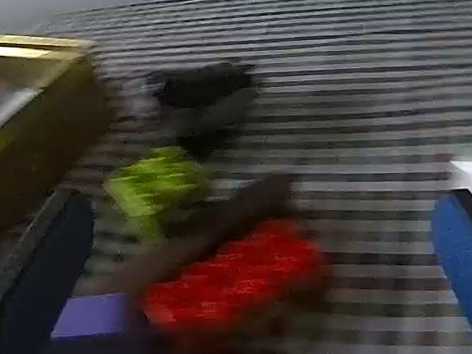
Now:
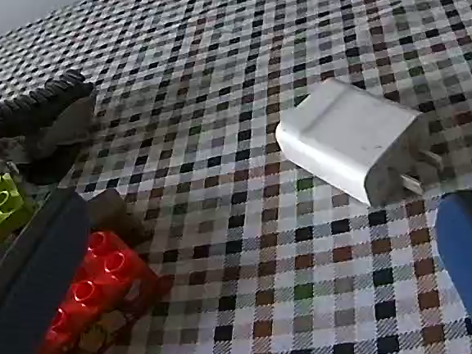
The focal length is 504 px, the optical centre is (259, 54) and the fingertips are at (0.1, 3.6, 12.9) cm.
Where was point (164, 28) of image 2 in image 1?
[316, 39]
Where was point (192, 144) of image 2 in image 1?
[356, 156]
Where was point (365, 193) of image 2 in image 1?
out of view
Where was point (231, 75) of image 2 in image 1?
[393, 101]
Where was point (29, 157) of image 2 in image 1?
[184, 132]
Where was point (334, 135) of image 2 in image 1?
out of view
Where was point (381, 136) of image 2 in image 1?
out of view
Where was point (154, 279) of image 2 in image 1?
[320, 276]
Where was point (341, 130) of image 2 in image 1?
out of view
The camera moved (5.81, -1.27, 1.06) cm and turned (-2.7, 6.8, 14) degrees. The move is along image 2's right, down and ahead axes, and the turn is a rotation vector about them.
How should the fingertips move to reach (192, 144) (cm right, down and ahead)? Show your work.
Match in image 1: (356, 156)
Lens distortion: small
With the camera's turn undone = (356, 156) rotated by (2.7, -6.8, -14) degrees = (313, 112)
Parallax in x = 313 - 192 = 121 px
Pixels from centre = 313 - 259 = 54 px
Depth = (focal length * move right - pixels from centre * move ahead) / parallax = (504 * 5.81 - 54 * 1.06) / 121 = (2928.24 - 57.24) / 121 = 2871 / 121 = 23.7 cm
Right of the camera = (x - centre x) * depth / focal length = (192 - 259) * 23.7 / 504 = -3.2 cm
Down from the camera = (y - centre y) * depth / focal length = (144 - 54) * 23.7 / 504 = 4.2 cm
From the fingertips = (right, down, depth) - fingertips = (-3.2, 4.2, 23.7) - (0.1, 3.6, 12.9) = (-3.3, 0.6, 10.8) cm
Would closing now pinch that exact spot? no
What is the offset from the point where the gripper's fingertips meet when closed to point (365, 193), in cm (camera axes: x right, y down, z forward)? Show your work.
Match in image 1: out of view, so can't triangulate
Estimated depth: about 15.7 cm
Right of the camera: about 3.4 cm
Down from the camera: about 4.5 cm
From the fingertips = (right, down, depth) - fingertips = (3.4, 4.5, 15.7) - (0.1, 3.6, 12.9) = (3.3, 0.9, 2.8) cm
Would closing now pinch that exact spot? no
